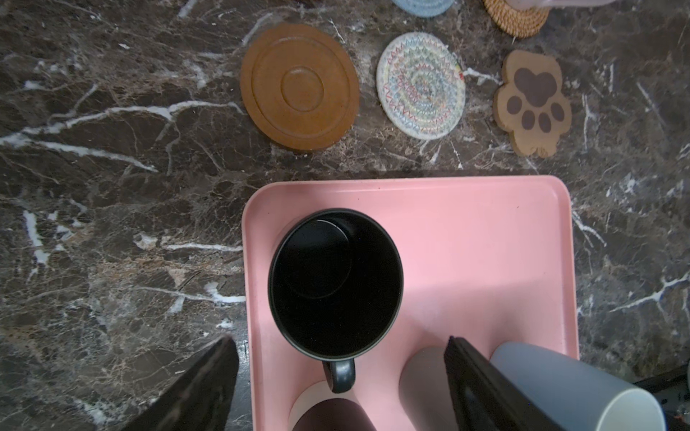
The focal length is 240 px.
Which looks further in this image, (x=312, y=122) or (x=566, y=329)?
(x=566, y=329)

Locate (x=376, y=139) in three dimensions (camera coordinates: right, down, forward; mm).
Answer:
(36, -74, 251)

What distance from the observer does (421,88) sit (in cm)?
25.8

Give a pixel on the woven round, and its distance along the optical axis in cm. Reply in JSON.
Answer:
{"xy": [421, 85], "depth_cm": 25.8}

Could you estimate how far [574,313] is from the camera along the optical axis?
11.73 inches

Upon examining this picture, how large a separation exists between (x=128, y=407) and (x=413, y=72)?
384 millimetres

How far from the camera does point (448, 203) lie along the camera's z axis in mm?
267

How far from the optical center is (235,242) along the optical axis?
8.51 inches

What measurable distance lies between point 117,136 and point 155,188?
0.048 m

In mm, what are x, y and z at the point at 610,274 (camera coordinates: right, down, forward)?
(372, 77, 334)

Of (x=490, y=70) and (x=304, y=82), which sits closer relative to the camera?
(x=304, y=82)

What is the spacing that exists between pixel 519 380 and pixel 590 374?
5.6cm

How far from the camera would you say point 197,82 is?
21.1cm

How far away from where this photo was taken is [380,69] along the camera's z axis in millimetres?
246

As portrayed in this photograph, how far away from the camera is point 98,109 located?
19.3 cm

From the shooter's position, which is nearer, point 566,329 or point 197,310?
point 197,310

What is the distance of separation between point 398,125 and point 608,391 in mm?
267

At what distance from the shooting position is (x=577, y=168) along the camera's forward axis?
322 mm
